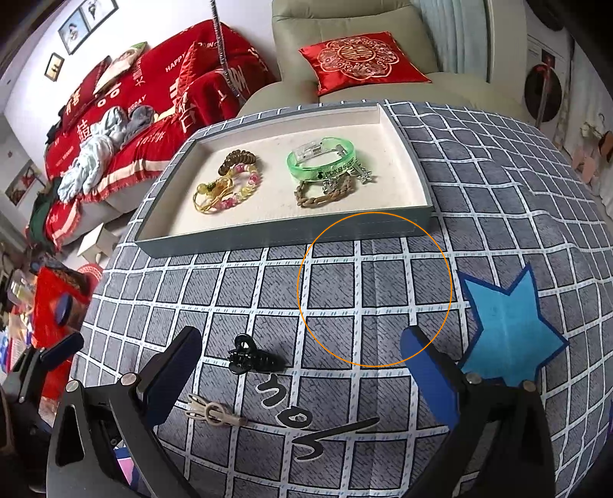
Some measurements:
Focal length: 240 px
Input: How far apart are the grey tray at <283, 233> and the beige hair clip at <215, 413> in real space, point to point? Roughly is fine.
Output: 6 inches.
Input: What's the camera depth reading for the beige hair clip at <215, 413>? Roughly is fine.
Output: 5 inches.
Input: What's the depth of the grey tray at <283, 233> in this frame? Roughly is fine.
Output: 7 inches.
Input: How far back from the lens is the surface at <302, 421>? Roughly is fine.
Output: 5 inches.
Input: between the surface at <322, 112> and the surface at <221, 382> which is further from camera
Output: The surface at <322, 112>.
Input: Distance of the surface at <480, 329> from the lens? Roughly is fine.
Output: 5 inches.
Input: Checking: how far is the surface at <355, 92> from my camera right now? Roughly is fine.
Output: 23 inches.
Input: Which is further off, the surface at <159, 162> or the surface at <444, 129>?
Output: The surface at <159, 162>.
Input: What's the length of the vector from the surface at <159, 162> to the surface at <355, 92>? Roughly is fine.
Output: 34 inches.
